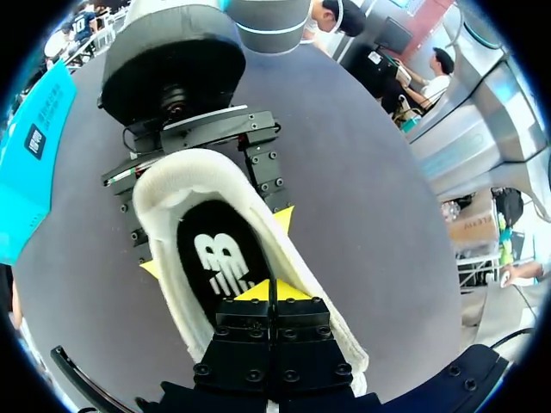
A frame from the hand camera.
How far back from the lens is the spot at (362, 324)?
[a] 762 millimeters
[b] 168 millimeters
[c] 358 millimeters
b
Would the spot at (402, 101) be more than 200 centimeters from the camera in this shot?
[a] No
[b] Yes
a
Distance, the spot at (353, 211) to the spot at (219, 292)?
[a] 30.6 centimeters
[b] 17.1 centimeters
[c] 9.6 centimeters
b
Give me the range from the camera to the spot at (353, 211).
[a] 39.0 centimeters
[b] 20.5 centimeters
b
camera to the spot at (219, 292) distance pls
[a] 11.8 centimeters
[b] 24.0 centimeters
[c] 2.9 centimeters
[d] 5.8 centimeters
a
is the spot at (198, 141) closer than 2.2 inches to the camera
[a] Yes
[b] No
b
